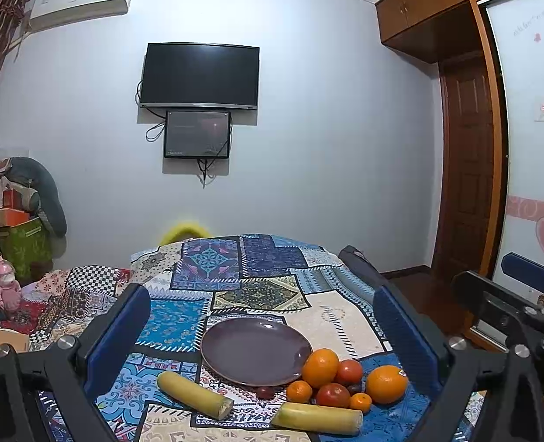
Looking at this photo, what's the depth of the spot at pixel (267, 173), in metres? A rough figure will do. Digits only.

1.71

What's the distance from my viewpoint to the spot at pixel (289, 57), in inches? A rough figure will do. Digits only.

63

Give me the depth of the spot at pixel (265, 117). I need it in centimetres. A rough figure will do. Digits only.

163

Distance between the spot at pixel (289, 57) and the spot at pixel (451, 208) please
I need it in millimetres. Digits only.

1804

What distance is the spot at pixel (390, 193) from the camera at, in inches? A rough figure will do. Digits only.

79

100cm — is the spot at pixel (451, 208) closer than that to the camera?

Nope

